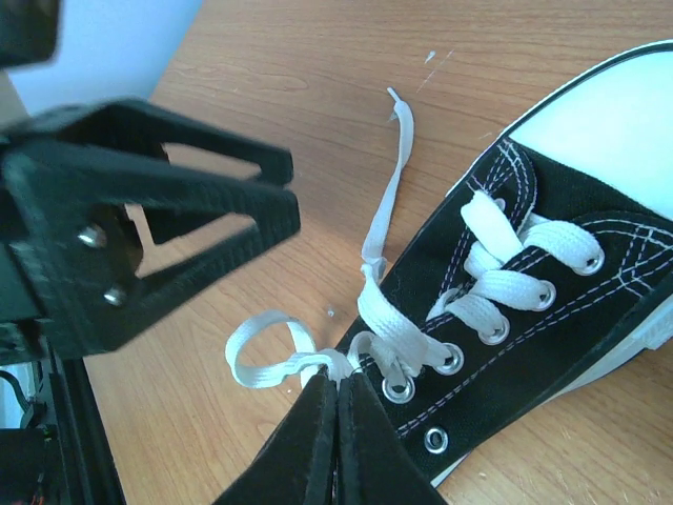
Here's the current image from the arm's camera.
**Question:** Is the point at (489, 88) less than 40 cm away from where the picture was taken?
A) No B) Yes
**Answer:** B)

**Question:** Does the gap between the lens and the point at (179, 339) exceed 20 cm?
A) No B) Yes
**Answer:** B)

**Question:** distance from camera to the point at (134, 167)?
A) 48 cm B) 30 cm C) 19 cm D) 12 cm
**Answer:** D)

